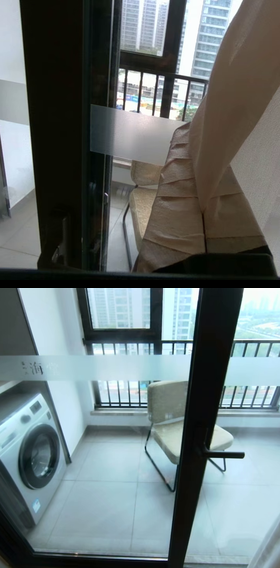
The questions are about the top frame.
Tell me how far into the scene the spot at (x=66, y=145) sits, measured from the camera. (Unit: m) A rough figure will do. 0.37
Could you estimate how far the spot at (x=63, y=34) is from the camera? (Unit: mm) 326
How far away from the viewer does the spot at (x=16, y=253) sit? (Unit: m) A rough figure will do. 1.56
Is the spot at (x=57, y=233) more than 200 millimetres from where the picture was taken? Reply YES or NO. YES
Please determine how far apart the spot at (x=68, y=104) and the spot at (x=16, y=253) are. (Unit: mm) 1528
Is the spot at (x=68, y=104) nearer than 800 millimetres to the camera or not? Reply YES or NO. YES
